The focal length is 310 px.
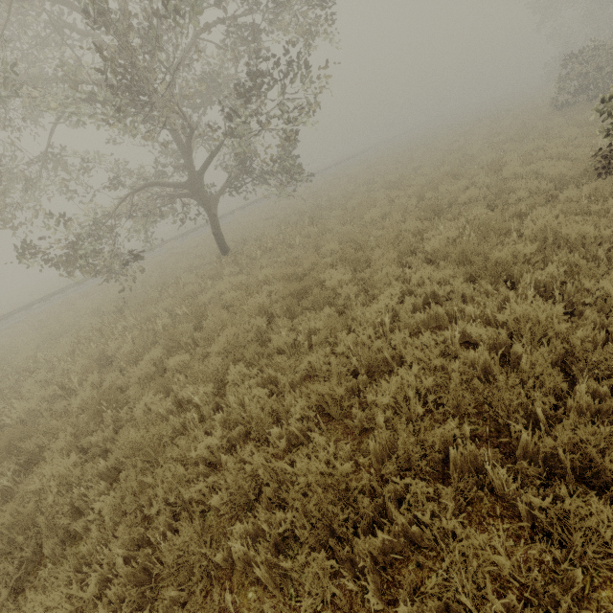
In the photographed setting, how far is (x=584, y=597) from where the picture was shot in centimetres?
202

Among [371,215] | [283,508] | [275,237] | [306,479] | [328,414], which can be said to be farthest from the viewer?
[275,237]

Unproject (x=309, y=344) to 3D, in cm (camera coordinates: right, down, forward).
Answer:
(6, 72, 580)

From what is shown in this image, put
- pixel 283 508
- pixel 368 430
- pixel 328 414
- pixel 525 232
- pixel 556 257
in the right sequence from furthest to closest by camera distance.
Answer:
pixel 525 232 > pixel 556 257 > pixel 328 414 > pixel 368 430 > pixel 283 508

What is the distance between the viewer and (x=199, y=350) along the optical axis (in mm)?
6641

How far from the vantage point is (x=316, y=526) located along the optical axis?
109 inches

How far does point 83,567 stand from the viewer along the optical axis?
3.09 metres

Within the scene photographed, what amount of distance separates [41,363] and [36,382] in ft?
4.75

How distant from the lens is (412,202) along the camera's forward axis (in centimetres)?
1063

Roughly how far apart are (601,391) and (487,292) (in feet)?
7.56

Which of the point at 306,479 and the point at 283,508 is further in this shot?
the point at 283,508

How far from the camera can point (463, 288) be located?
5188 millimetres

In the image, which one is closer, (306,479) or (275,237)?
(306,479)

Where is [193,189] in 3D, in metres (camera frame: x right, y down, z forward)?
(-4.59, -4.79, 12.50)

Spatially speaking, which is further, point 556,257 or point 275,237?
point 275,237

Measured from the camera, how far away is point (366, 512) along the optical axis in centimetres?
264

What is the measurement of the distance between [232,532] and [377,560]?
61.1 inches

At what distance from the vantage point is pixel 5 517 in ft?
12.2

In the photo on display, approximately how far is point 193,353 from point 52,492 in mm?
3186

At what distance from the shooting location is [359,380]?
4.30 meters

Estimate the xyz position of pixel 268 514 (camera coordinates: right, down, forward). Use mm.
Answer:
(-360, 1981, 2914)

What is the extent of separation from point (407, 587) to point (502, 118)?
3012cm

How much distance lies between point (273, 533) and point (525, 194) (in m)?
8.91
